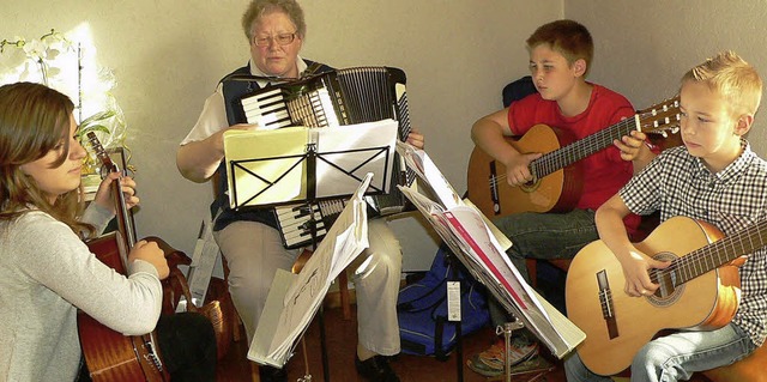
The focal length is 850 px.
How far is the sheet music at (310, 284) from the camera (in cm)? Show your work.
Edge pixels: (372, 177), (246, 356)
True span: about 44.2 cm
Span in the image = sqrt((372 - 246)^2 + (356 - 177)^2) = 219 px
Depth = focal length * true span / span in the image = 850 * 44.2 / 219 = 171.6 cm
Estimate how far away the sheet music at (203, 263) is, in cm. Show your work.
Edge pixels: (212, 230), (191, 301)
True span: about 27.4 cm
Span in the image = sqrt((212 - 191)^2 + (301 - 230)^2) = 74 px
Depth = focal length * true span / span in the image = 850 * 27.4 / 74 = 314.7 cm
